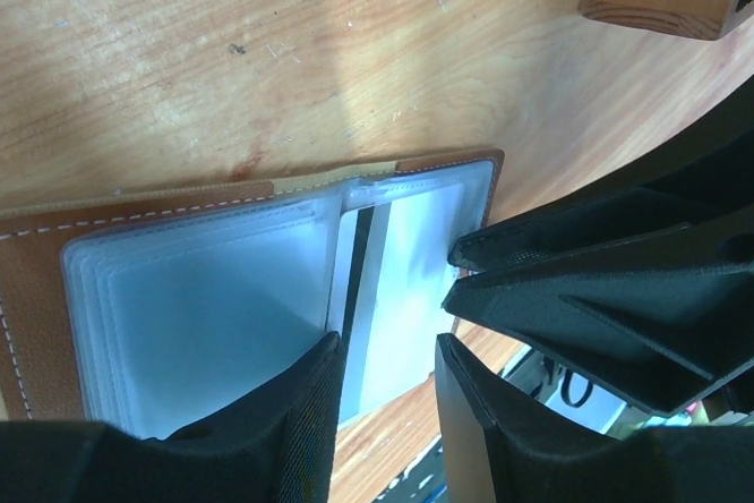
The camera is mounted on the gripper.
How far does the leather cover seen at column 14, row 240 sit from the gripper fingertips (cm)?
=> 9.5 cm
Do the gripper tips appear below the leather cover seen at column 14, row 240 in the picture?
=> yes
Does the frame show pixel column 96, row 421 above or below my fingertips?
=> below
